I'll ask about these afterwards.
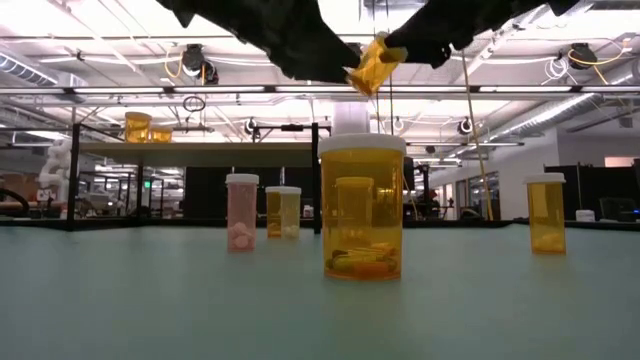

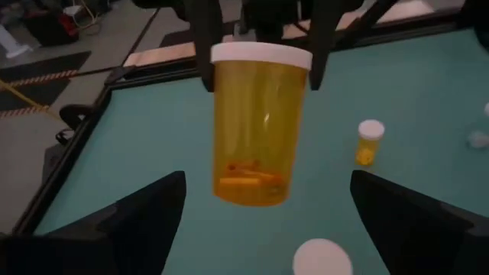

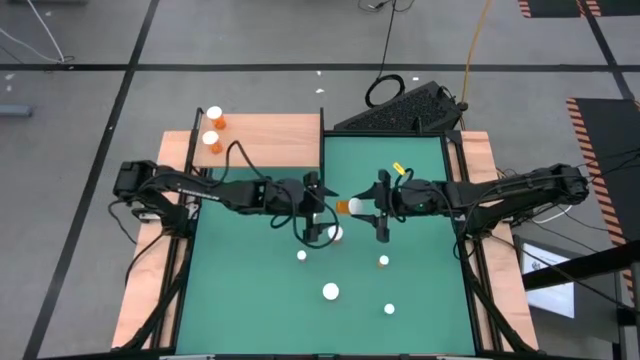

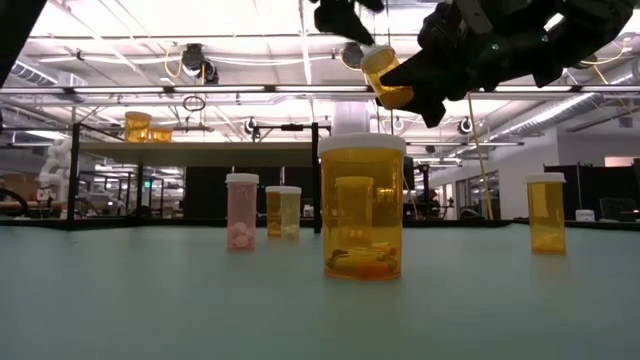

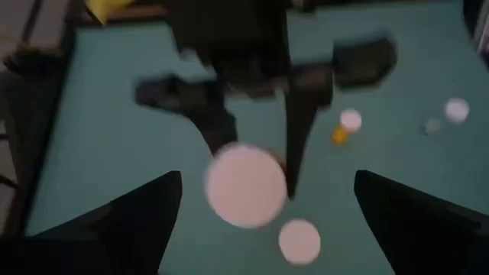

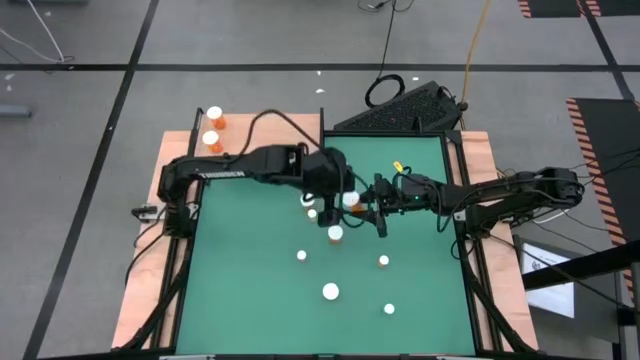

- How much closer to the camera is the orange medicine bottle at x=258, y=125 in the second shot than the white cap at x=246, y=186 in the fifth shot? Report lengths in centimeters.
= 4.1
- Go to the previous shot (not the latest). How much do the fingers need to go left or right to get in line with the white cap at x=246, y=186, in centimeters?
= 1.0 left
